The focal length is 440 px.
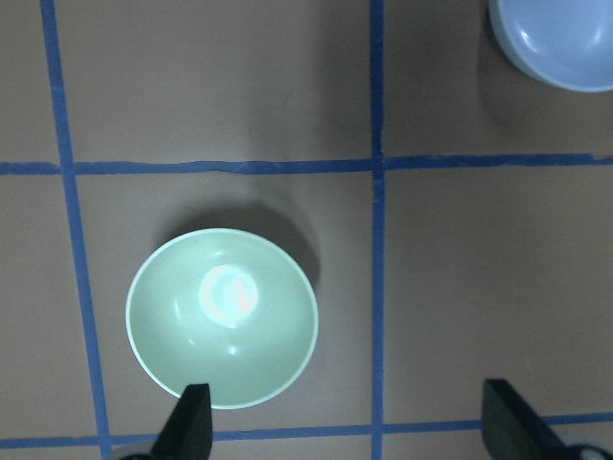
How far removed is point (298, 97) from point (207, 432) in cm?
26.2

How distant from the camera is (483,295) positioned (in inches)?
15.08

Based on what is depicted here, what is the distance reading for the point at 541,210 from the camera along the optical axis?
14.56 inches

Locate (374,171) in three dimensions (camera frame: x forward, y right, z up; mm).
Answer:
(356, 52, 49)

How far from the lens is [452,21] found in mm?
334

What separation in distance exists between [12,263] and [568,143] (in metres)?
0.459

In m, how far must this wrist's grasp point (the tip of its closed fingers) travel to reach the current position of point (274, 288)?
0.202

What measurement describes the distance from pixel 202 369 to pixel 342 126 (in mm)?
221

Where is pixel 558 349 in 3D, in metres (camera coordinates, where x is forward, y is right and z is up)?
(0.398, 0.224, -0.105)

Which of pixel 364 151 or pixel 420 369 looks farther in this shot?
pixel 420 369

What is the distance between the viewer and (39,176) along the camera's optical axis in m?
0.344

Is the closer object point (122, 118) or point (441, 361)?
point (122, 118)

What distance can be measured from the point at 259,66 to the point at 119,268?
0.196 m

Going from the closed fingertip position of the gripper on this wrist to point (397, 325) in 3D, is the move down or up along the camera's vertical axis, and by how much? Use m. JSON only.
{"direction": "down", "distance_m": 0.024}

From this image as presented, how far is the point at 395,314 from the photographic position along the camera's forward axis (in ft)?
1.256

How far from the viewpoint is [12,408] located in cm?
38.3

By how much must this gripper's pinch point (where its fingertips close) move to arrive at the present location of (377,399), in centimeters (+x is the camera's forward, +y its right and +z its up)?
(23.8, 4.9, -9.3)

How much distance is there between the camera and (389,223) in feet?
1.200

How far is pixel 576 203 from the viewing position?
1.214 ft

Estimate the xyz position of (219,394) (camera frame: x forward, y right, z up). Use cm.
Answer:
(34.1, -6.8, -12.5)

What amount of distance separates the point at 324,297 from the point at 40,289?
0.233 metres

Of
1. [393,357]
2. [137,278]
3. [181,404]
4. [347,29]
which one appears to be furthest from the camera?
[393,357]

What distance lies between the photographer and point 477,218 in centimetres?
36.9

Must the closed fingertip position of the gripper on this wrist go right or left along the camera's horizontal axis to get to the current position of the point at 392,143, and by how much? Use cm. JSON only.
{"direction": "right", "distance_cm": 5.3}

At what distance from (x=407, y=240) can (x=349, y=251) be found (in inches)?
1.95

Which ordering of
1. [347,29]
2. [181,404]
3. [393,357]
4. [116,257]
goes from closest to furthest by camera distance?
[181,404]
[347,29]
[116,257]
[393,357]

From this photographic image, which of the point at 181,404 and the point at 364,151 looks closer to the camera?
the point at 181,404
